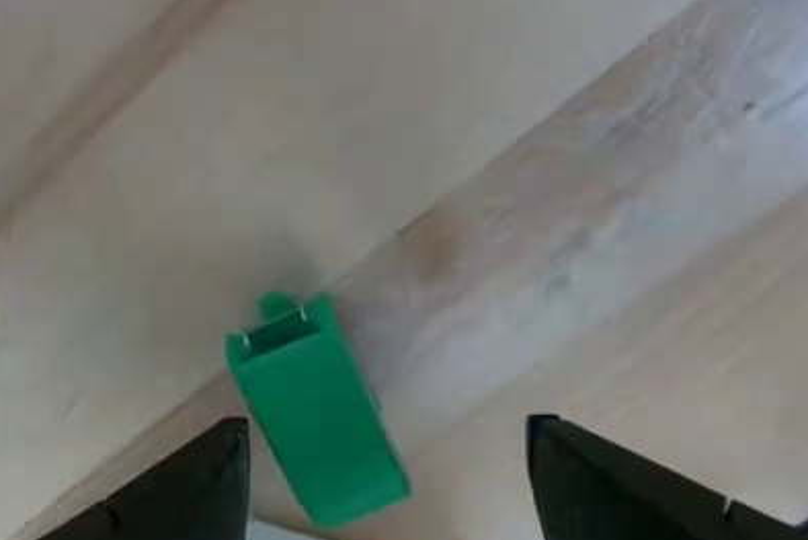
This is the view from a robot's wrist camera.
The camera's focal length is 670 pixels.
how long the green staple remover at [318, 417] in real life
Roughly 0.042m
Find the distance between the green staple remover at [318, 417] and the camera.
Roughly 0.107m
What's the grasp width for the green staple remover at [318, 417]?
Roughly 0.018m
